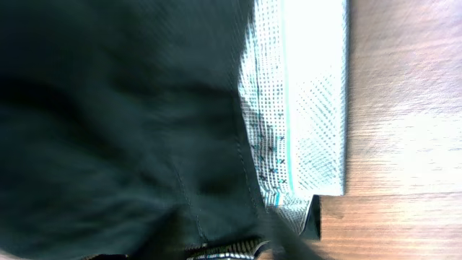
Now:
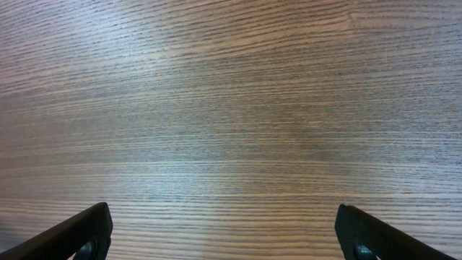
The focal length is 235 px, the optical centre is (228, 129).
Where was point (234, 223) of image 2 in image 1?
hidden
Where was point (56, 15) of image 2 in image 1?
out of view
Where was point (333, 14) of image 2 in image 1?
out of view
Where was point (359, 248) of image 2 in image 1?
on the gripper
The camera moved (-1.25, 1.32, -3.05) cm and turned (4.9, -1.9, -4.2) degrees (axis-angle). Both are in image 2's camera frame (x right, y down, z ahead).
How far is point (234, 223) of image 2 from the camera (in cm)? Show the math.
Same point in image 1: hidden, so can't triangulate
Depth by eye ≈ 22.3 cm
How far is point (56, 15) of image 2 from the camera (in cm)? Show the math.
Same point in image 1: out of view, so can't triangulate
Depth by eye ≈ 18.2 cm
